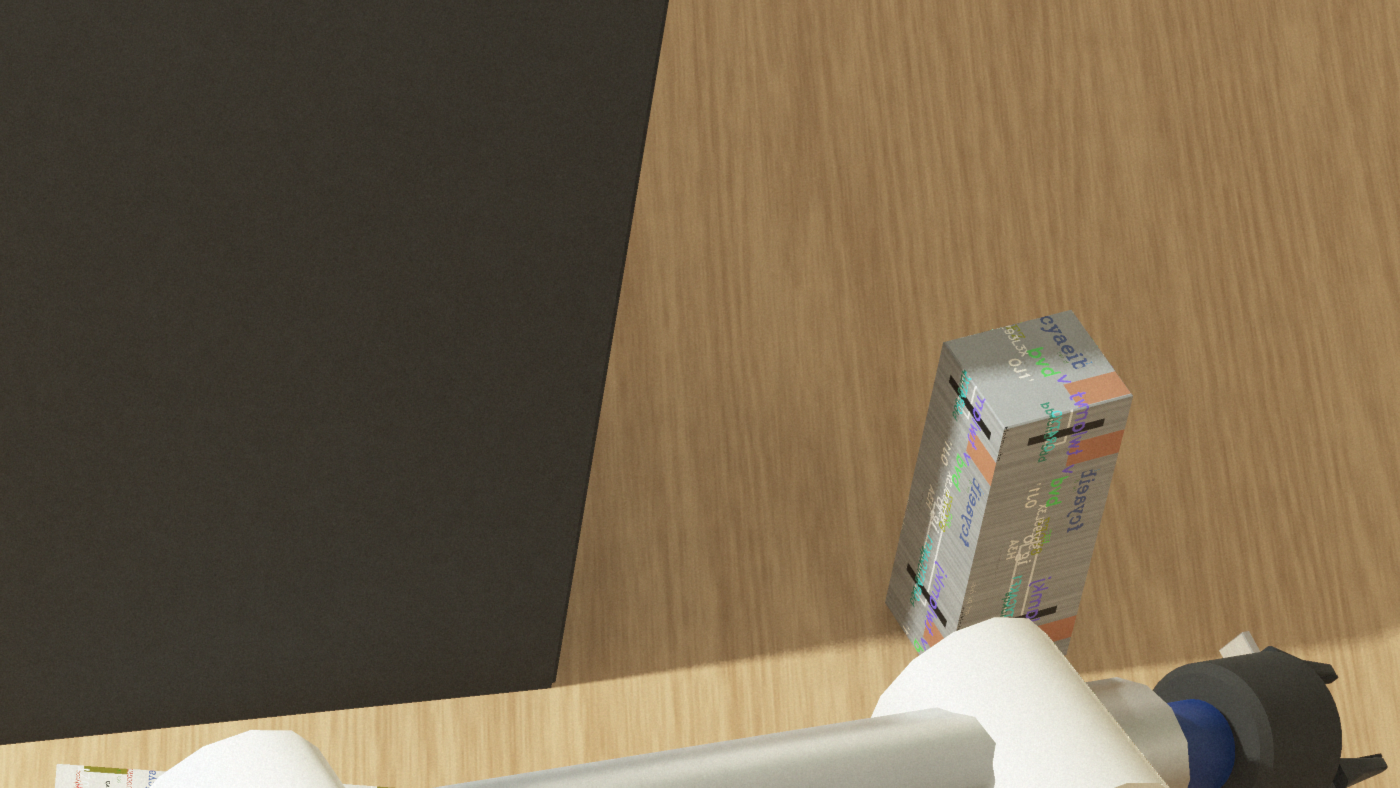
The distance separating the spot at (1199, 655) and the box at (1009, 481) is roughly twenty centimetres.
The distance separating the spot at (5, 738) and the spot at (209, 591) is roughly thirteen centimetres.
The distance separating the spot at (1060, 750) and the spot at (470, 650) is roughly fifty-three centimetres.
